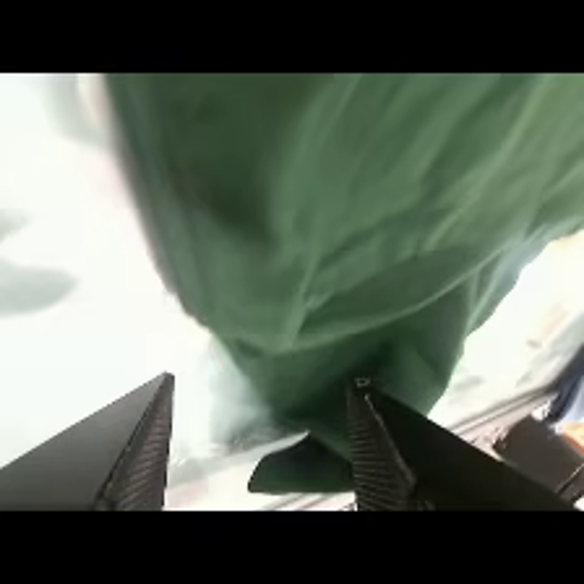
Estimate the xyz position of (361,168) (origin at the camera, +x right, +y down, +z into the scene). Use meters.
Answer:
(0.032, -0.048, 0.226)

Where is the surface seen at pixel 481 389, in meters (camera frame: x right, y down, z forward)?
(0.182, 0.076, 0.545)

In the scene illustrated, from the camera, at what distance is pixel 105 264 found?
169 millimetres

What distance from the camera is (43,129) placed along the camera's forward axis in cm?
13.4

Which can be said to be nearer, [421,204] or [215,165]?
[215,165]

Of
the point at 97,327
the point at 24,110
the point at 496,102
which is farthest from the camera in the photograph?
the point at 496,102

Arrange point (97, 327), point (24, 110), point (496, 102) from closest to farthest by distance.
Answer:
point (24, 110)
point (97, 327)
point (496, 102)

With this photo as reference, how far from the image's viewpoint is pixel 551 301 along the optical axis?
508 millimetres

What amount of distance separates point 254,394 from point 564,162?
223 millimetres

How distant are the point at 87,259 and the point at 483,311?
0.31 meters

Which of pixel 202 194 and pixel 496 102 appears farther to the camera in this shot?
pixel 496 102

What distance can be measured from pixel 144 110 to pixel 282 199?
64mm

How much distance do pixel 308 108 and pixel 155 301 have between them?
7.4cm

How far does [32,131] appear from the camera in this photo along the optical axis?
0.435ft

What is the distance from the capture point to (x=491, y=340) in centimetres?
46.6

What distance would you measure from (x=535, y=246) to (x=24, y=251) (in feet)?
1.12

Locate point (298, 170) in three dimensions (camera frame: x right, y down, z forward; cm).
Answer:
(0.8, -4.2, 19.9)

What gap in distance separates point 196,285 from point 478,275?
0.22 meters

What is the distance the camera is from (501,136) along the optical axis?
283 mm

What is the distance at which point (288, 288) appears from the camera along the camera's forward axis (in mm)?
233

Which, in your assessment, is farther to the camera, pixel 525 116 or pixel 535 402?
pixel 535 402

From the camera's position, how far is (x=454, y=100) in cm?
23.9

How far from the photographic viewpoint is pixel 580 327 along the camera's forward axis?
644 millimetres
